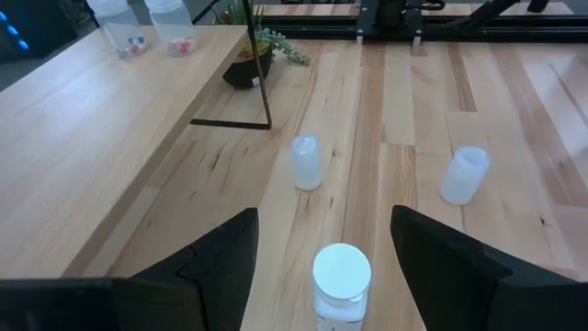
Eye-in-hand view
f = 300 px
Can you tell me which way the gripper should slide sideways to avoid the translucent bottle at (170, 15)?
right

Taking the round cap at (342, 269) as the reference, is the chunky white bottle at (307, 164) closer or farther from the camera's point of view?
farther

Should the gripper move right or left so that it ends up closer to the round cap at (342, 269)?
right

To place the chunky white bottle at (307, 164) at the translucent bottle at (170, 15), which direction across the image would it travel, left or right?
left

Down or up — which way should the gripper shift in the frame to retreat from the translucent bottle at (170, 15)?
down

